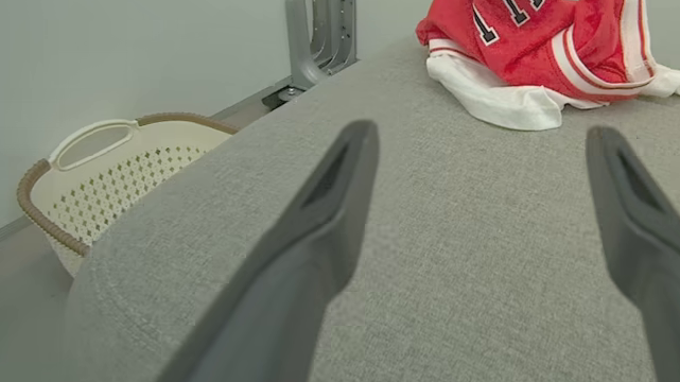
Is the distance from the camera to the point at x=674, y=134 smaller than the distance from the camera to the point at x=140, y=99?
Yes
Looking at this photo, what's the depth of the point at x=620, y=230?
0.075 meters
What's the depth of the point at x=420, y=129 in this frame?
0.359 meters
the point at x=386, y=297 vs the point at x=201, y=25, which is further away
The point at x=201, y=25
